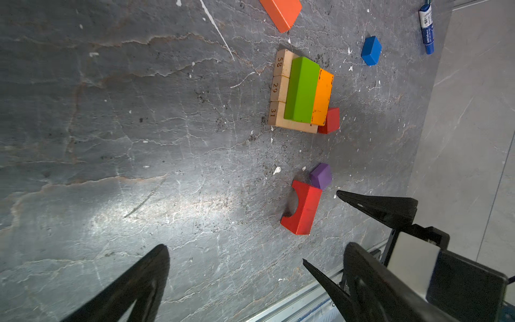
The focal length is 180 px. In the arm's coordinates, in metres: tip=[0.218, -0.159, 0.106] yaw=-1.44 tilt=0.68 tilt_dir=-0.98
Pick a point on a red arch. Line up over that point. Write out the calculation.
Red arch: at (302, 207)
Where the gripper would land: (195, 193)
Gap right in the image ≈ 0.124 m
Gap up in the image ≈ -0.039 m
Image right, in the arm's axes = (cos(yaw), sin(yaw)) = (cos(-1.44), sin(-1.44)) = (0.130, -0.991)
Image up, in the arm's axes = (-sin(yaw), cos(yaw)) = (0.991, 0.130)
Move = gap right × image right + gap up × image up = 0.124 × (0.130, -0.991) + (-0.039) × (0.991, 0.130) = (-0.023, -0.128) m
New position = tip + move = (0.218, -0.159) + (-0.023, -0.128) = (0.195, -0.287) m
Distance to move = √((-0.023)² + (-0.128)²) = 0.130 m
Already lined up (within 0.02 m)? 0.130 ≥ 0.02, so no
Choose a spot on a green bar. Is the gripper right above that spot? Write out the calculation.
Green bar: at (302, 89)
Where the gripper would land: (195, 193)
Gap right in the image ≈ 0.106 m
Gap up in the image ≈ 0.093 m
Image right, in the arm's axes = (cos(yaw), sin(yaw)) = (cos(-1.44), sin(-1.44)) = (0.130, -0.991)
Image up, in the arm's axes = (-sin(yaw), cos(yaw)) = (0.991, 0.130)
Move = gap right × image right + gap up × image up = 0.106 × (0.130, -0.991) + 0.093 × (0.991, 0.130) = (0.106, -0.093) m
New position = tip + move = (0.218, -0.159) + (0.106, -0.093) = (0.324, -0.252) m
Distance to move = √(0.106² + (-0.093)²) = 0.141 m
Lined up (within 0.02 m)? 0.141 ≥ 0.02, so no
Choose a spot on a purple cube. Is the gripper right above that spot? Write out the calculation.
Purple cube: at (320, 176)
Where the gripper would land: (195, 193)
Gap right in the image ≈ 0.176 m
Gap up in the image ≈ -0.012 m (measured in the arm's xy plane; from this camera angle, the point appears above the landing spot)
Image right, in the arm's axes = (cos(yaw), sin(yaw)) = (cos(-1.44), sin(-1.44)) = (0.130, -0.991)
Image up, in the arm's axes = (-sin(yaw), cos(yaw)) = (0.991, 0.130)
Move = gap right × image right + gap up × image up = 0.176 × (0.130, -0.991) + (-0.012) × (0.991, 0.130) = (0.011, -0.176) m
New position = tip + move = (0.218, -0.159) + (0.011, -0.176) = (0.229, -0.335) m
Distance to move = √(0.011² + (-0.176)²) = 0.176 m
Lined up (within 0.02 m)? 0.176 ≥ 0.02, so no
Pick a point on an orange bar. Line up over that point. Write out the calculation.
Orange bar: at (323, 97)
Where the gripper would land: (195, 193)
Gap right in the image ≈ 0.145 m
Gap up in the image ≈ 0.088 m
Image right, in the arm's axes = (cos(yaw), sin(yaw)) = (cos(-1.44), sin(-1.44)) = (0.130, -0.991)
Image up, in the arm's axes = (-sin(yaw), cos(yaw)) = (0.991, 0.130)
Move = gap right × image right + gap up × image up = 0.145 × (0.130, -0.991) + 0.088 × (0.991, 0.130) = (0.106, -0.132) m
New position = tip + move = (0.218, -0.159) + (0.106, -0.132) = (0.324, -0.291) m
Distance to move = √(0.106² + (-0.132)²) = 0.169 m
Already lined up (within 0.02 m)? 0.169 ≥ 0.02, so no
